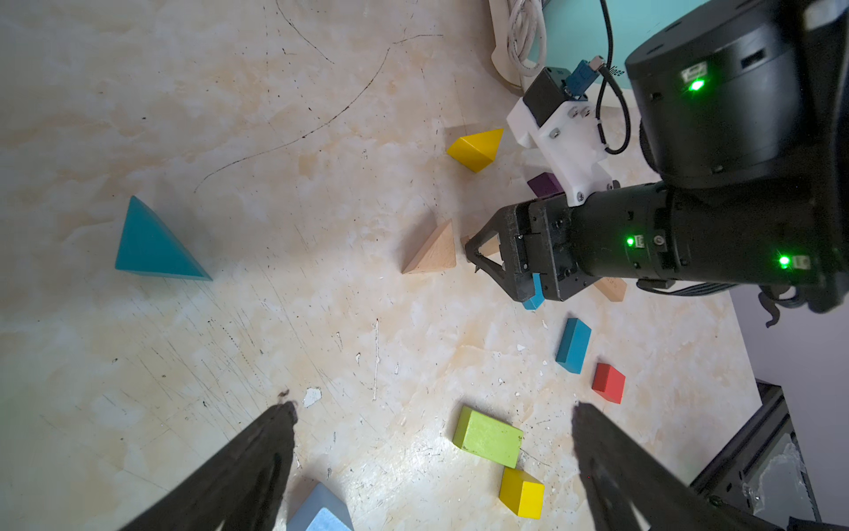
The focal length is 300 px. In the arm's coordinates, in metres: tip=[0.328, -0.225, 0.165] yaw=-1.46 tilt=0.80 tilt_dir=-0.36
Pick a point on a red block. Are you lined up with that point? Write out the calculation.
Red block: pixel (608, 382)
Where the gripper would land if it went straight down: (344, 366)
Gap right in the image ≈ 0.288 m
Gap up in the image ≈ -0.029 m
Image right, in the arm's axes = (cos(yaw), sin(yaw)) = (cos(-1.46), sin(-1.46)) = (0.111, -0.994)
Image up, in the arm's axes = (-sin(yaw), cos(yaw)) = (0.994, 0.111)
Move = gap right × image right + gap up × image up = 0.288 × (0.111, -0.994) + (-0.029) × (0.994, 0.111) = (0.003, -0.289) m
Target = tip + move = (0.328, -0.225) + (0.003, -0.289) = (0.331, -0.514) m
Length of the move = √(0.003² + (-0.289)²) = 0.289 m
Lined up (within 0.02 m)? 0.289 ≥ 0.02, so no
